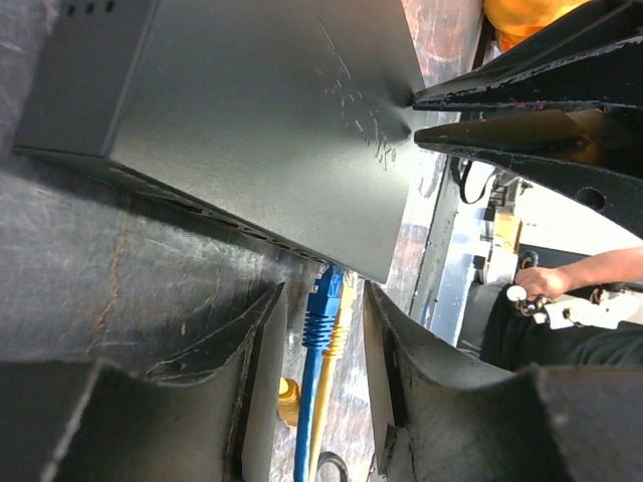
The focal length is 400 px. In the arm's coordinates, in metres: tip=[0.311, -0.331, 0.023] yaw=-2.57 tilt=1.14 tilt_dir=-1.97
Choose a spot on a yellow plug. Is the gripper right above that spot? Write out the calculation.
Yellow plug: at (288, 389)
Spot straight below the gripper: (284, 282)
Gap right in the image ≈ -0.009 m
Gap up in the image ≈ -0.043 m
Image right, in the arm's axes = (cos(yaw), sin(yaw)) = (cos(-2.57), sin(-2.57)) = (-0.841, -0.541)
Image up, in the arm's axes = (-sin(yaw), cos(yaw)) = (0.541, -0.841)
Move = gap right × image right + gap up × image up = -0.009 × (-0.841, -0.541) + (-0.043) × (0.541, -0.841) = (-0.016, 0.041) m
New position = tip + move = (0.311, -0.331) + (-0.016, 0.041) = (0.295, -0.290) m
Length of the move = √((-0.016)² + 0.041²) = 0.044 m
Lined up (within 0.02 m)? 0.044 ≥ 0.02, so no
